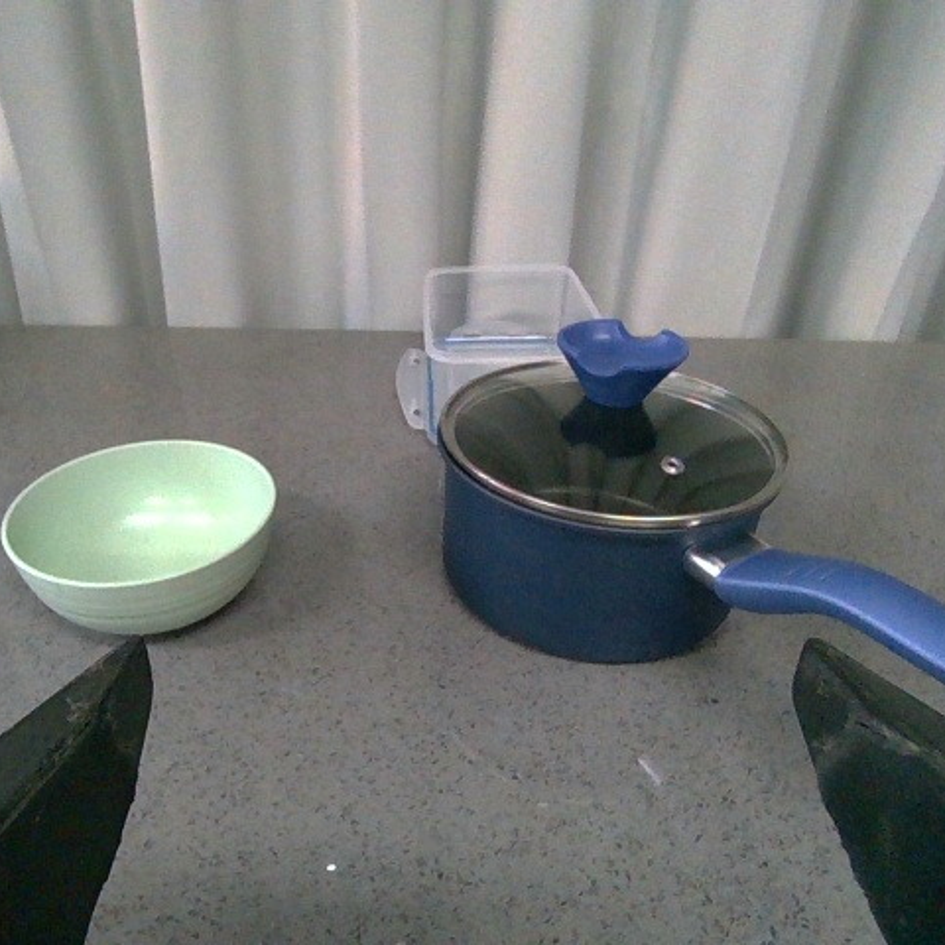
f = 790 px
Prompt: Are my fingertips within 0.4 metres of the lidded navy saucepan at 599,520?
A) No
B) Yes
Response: B)

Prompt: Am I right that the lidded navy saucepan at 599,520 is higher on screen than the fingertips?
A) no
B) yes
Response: B)

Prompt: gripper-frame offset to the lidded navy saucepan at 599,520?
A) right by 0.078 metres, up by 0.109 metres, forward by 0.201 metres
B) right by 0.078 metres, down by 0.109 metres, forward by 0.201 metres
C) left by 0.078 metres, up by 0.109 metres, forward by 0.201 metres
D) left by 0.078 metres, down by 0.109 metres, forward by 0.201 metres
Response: B)

